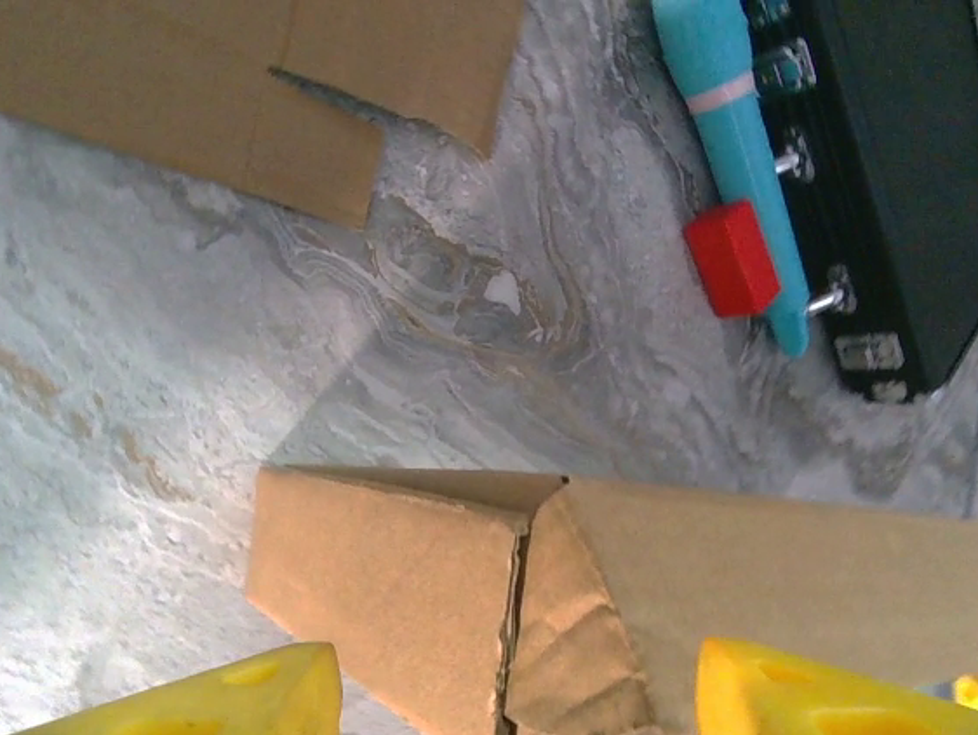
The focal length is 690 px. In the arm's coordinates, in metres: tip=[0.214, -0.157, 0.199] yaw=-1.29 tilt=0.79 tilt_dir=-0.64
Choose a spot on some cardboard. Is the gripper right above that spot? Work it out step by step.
Cardboard: at (528, 617)
Going straight down, the gripper lands at: (186, 519)
Gap right in the image: about 0.023 m
Gap up in the image: about -0.003 m
Image right, in the arm's axes = (cos(yaw), sin(yaw)) = (cos(-1.29), sin(-1.29)) = (0.277, -0.961)
Image up, in the arm's axes = (-sin(yaw), cos(yaw)) = (0.961, 0.277)
Move = gap right * image right + gap up * image up = 0.023 * (0.277, -0.961) + (-0.003) * (0.961, 0.277) = (0.003, -0.023) m
Target = tip + move = (0.214, -0.157) + (0.003, -0.023) = (0.217, -0.180) m
Length of the move = sqrt(0.003^2 + (-0.023)^2) = 0.023 m
Lined up (within 0.02 m)? 0.023 >= 0.02, so no
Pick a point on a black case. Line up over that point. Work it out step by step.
Black case: at (904, 208)
Going straight down, the gripper lands at: (186, 519)
Gap right in the image: about 0.401 m
Gap up in the image: about 0.166 m
Image right, in the arm's axes = (cos(yaw), sin(yaw)) = (cos(-1.29), sin(-1.29)) = (0.277, -0.961)
Image up, in the arm's axes = (-sin(yaw), cos(yaw)) = (0.961, 0.277)
Move = gap right * image right + gap up * image up = 0.401 * (0.277, -0.961) + 0.166 * (0.961, 0.277) = (0.271, -0.339) m
Target = tip + move = (0.214, -0.157) + (0.271, -0.339) = (0.485, -0.496) m
Length of the move = sqrt(0.271^2 + (-0.339)^2) = 0.434 m
Lined up before the move (within 0.02 m)? 0.434 >= 0.02, so no
